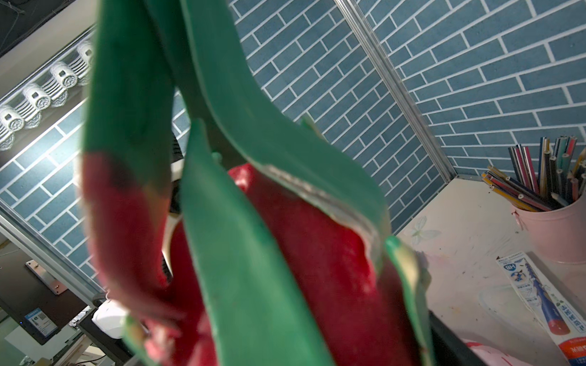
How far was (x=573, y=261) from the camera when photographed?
382 millimetres

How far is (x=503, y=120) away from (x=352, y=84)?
0.39 m

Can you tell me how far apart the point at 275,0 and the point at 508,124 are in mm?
656

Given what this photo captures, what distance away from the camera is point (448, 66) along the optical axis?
0.57 metres

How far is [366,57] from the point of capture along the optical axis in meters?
0.73

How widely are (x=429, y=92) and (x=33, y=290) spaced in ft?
3.81

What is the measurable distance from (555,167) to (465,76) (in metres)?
0.29

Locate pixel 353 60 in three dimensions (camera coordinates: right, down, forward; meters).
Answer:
(0.187, -0.349, 0.728)

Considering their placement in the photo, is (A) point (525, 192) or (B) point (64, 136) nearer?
(A) point (525, 192)

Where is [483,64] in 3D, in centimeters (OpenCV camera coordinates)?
(40.6, -23.6, 49.8)

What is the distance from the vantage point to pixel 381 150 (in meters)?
0.78

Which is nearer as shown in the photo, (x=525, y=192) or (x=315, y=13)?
(x=525, y=192)

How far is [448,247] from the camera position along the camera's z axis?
58.1 cm

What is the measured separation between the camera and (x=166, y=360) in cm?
5.7

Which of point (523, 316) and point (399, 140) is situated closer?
point (523, 316)

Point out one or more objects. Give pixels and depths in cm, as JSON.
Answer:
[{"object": "flat pen package", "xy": [554, 315], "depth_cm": 34.4}]

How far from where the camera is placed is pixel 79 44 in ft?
1.96

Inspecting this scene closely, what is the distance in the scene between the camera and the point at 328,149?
0.242 feet
